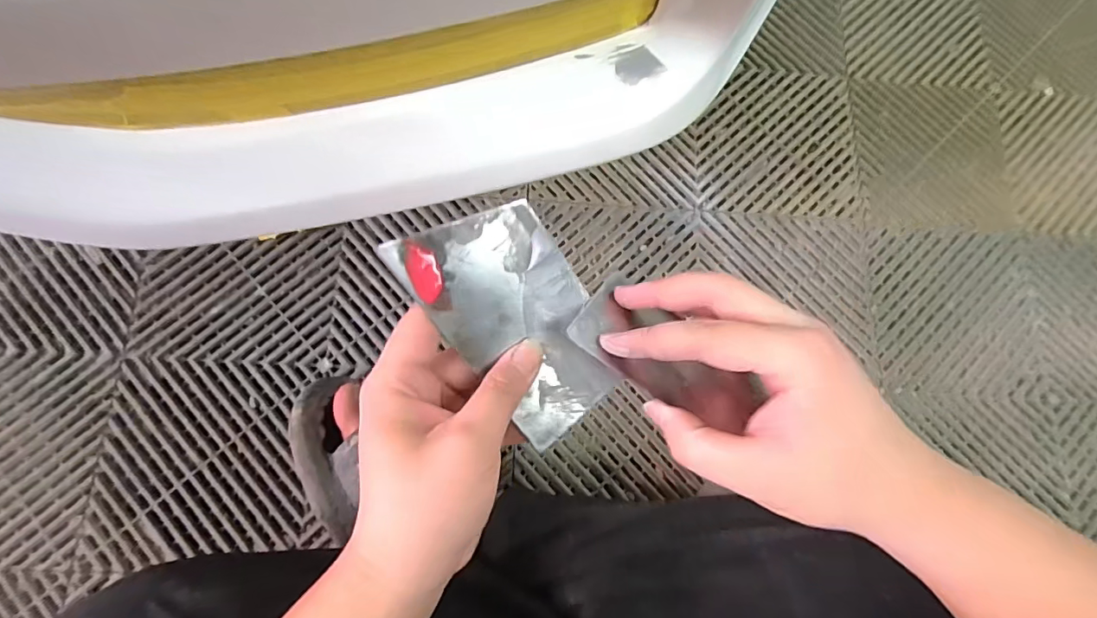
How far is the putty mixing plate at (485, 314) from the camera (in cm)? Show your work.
Edge pixels: (434, 227), (582, 418)
True size ~ 12.7 cm
Size in the image = sqrt((582 - 434)**2 + (418 - 227)**2) = 242 px
Focal length ~ 500 px
Distance = focal length * true size / size in the image = 500 * 12.7 / 242 = 26.2 cm
